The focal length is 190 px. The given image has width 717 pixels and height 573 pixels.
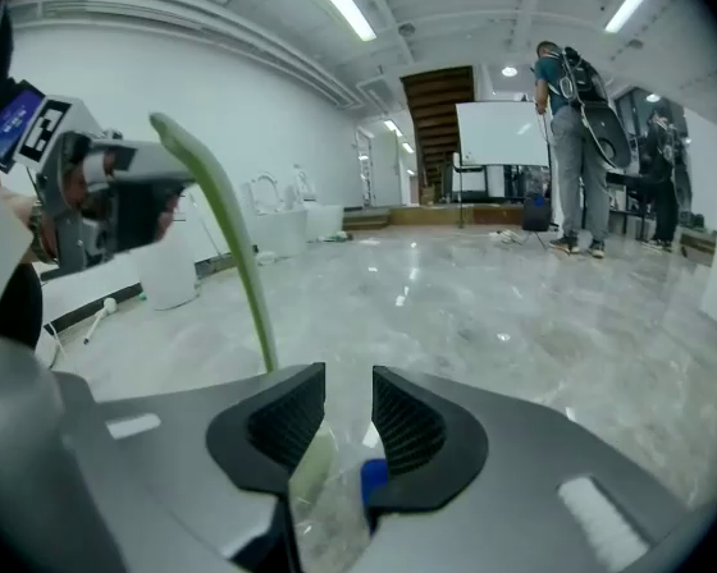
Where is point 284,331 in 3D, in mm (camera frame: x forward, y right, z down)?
(561, -223, 141)

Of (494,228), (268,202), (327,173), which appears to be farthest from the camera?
(327,173)

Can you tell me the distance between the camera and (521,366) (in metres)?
0.34

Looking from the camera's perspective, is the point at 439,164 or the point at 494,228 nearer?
the point at 494,228

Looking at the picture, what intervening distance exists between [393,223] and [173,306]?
3.02m

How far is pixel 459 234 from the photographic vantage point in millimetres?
1792

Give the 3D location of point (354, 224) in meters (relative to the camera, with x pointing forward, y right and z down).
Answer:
(2.974, -0.069, -0.991)

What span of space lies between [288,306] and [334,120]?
3.93 metres

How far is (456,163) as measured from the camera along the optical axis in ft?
9.77

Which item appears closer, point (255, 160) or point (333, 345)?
point (333, 345)

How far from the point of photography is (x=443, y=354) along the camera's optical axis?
417 millimetres

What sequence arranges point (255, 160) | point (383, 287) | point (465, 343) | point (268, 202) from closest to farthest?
1. point (465, 343)
2. point (383, 287)
3. point (268, 202)
4. point (255, 160)

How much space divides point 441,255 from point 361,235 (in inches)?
49.19

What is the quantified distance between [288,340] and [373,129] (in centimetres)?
545.3

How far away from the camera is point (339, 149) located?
3.25 metres

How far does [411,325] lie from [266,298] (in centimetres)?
61.6

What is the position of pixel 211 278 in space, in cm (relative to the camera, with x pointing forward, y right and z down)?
(122.3, -108.9, -4.5)

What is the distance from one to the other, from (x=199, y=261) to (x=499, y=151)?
3579 millimetres

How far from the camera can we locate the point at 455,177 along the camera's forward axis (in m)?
3.13

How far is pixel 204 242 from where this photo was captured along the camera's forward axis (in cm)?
147.4

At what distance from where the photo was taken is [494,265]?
89.9 cm

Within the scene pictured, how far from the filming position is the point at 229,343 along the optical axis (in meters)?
0.51

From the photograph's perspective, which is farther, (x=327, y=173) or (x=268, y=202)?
(x=327, y=173)
